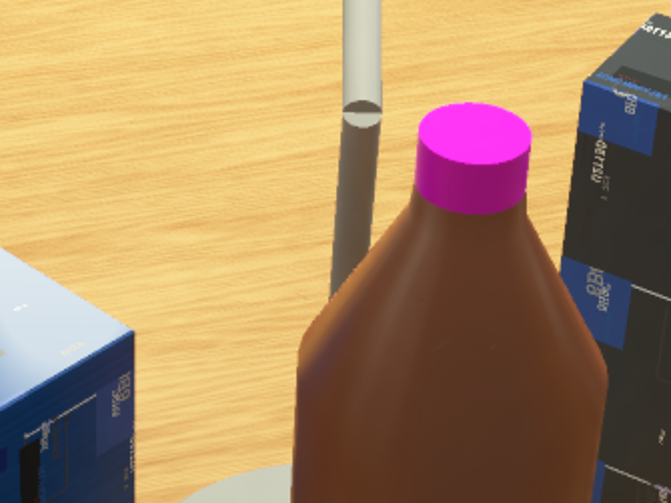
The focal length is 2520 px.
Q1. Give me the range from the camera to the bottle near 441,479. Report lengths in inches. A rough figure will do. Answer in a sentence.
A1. I'd estimate 27 inches.

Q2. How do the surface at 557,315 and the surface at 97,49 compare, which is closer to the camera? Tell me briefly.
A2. Closer: the surface at 557,315

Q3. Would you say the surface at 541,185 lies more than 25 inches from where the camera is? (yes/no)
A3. Yes.

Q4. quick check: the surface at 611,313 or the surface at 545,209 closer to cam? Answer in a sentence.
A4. The surface at 611,313 is closer.

